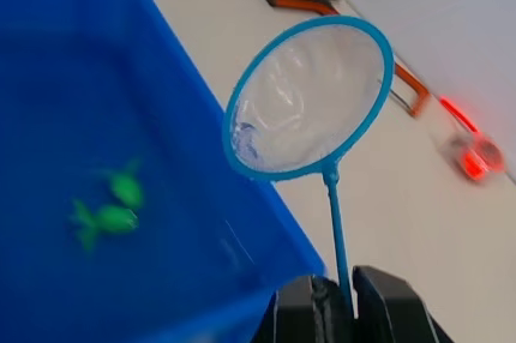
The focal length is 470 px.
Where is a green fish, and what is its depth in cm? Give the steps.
Location: (124, 186)
Endpoints: (111, 188), (139, 184)
Apparent span = sqrt((139 - 111)^2 + (188 - 184)^2) = 28 px
Physical span ≈ 1.9 cm
Distance from the camera = focal length * physical span / apparent span = 470 * 1.9 / 28 = 31.9 cm
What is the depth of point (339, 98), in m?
0.182
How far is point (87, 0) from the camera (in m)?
0.352
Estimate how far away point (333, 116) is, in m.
0.182
